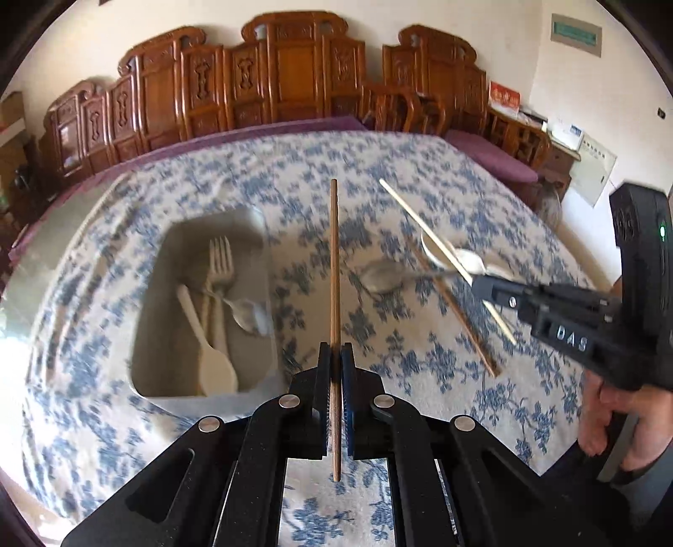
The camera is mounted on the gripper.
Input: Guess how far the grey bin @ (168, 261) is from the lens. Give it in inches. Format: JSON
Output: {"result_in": 9.6}
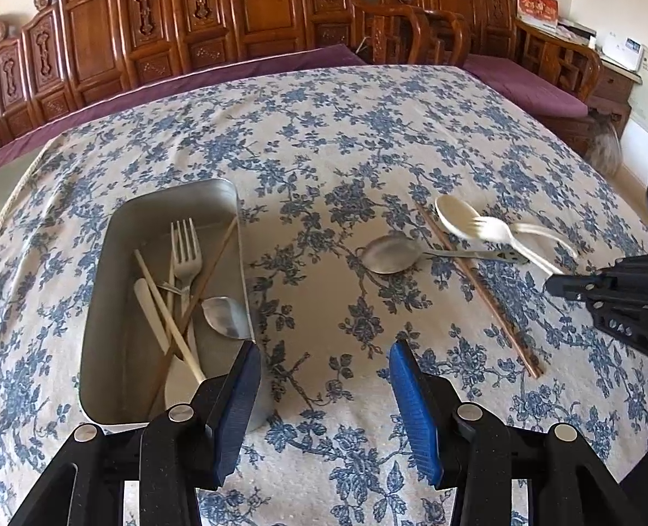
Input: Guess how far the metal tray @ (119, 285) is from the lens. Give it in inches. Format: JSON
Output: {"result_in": 9.9}
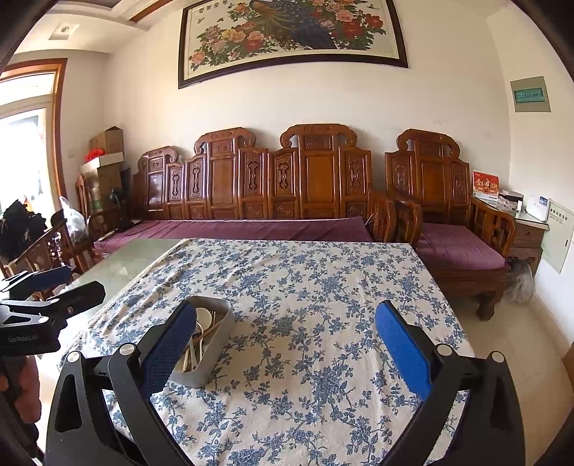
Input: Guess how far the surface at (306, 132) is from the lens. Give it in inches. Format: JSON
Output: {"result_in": 53.7}
